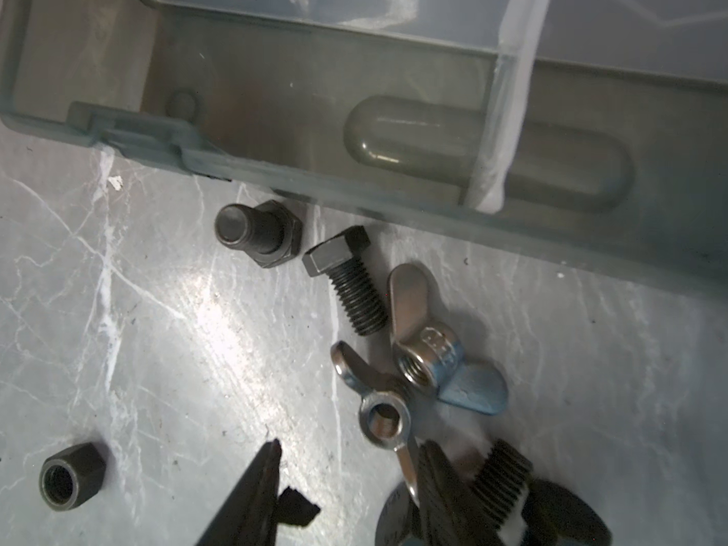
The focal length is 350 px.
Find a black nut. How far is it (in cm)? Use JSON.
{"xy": [71, 475], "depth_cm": 14.1}
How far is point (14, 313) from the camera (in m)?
0.16
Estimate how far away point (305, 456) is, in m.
0.13
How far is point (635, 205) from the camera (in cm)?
11.3
